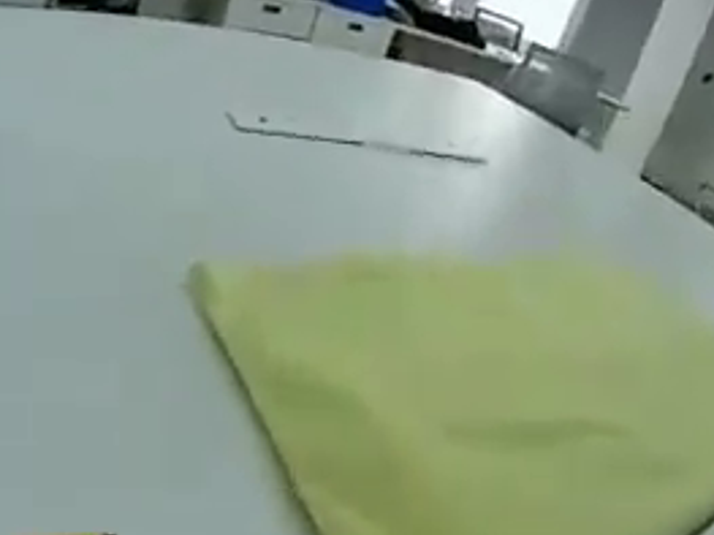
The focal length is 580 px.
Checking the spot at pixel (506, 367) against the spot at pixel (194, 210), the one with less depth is the spot at pixel (506, 367).
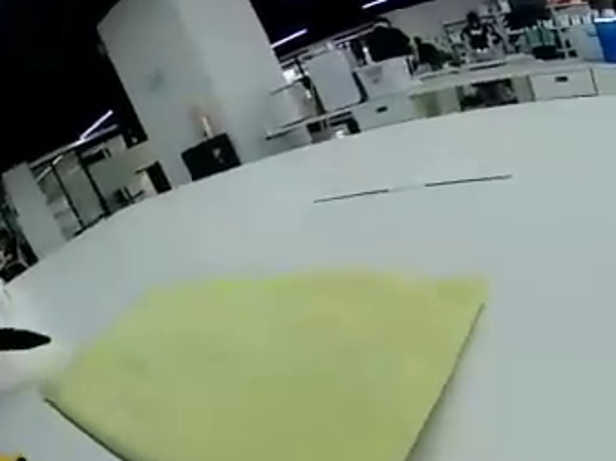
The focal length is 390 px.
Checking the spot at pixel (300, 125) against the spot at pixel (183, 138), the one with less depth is the spot at pixel (300, 125).
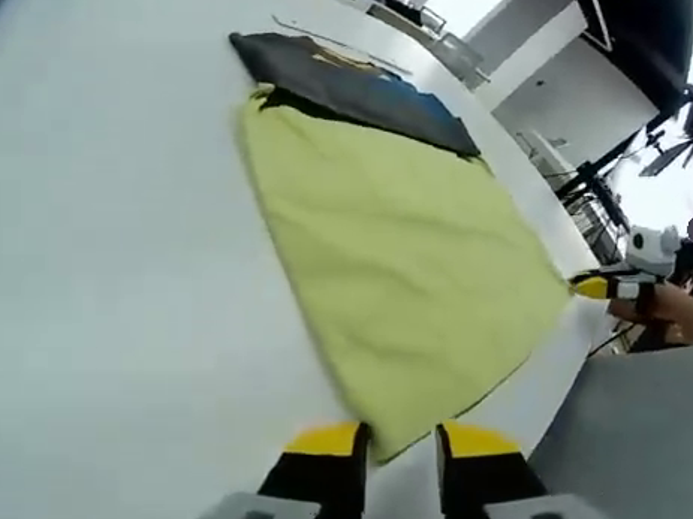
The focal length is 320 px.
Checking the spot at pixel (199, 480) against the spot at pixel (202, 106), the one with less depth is the spot at pixel (199, 480).
